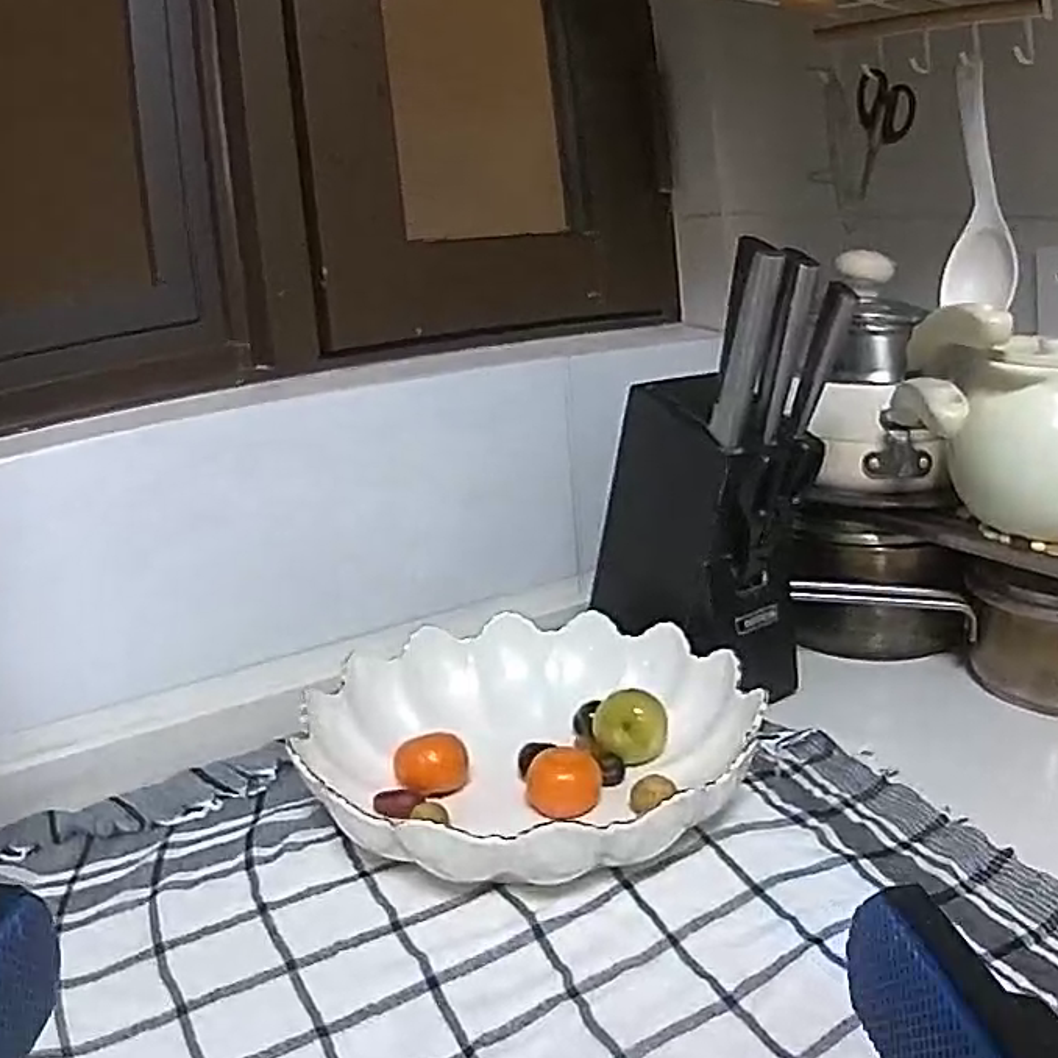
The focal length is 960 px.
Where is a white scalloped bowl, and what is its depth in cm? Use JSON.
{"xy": [511, 687], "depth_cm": 68.7}
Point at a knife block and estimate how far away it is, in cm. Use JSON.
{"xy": [693, 532], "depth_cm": 62.7}
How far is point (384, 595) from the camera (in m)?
0.729
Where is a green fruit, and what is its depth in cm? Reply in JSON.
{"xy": [632, 723], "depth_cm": 59.4}
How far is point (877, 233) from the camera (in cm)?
71.2
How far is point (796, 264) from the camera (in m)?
0.526
